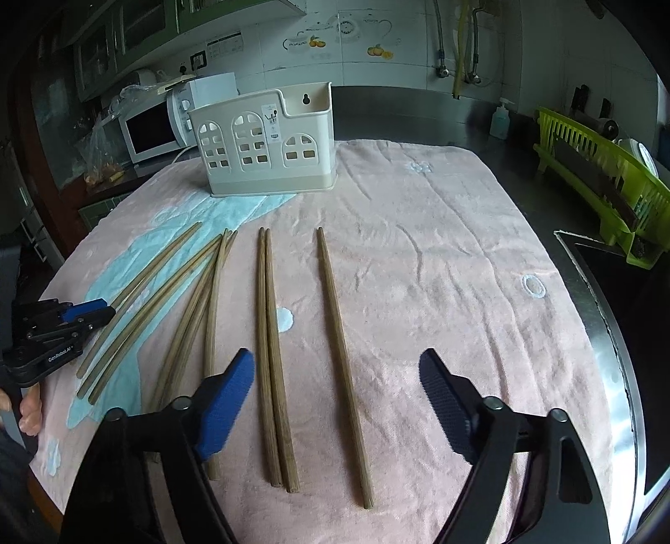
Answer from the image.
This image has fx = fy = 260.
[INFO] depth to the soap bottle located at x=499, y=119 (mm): 639
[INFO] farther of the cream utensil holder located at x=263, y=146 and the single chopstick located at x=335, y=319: cream utensil holder
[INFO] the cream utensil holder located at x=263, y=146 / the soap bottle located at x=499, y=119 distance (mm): 873
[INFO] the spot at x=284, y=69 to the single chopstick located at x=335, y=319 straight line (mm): 1111
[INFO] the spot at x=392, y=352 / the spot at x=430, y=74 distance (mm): 1089
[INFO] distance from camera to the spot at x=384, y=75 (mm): 757
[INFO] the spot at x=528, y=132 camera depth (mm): 585
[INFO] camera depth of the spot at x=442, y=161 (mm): 403
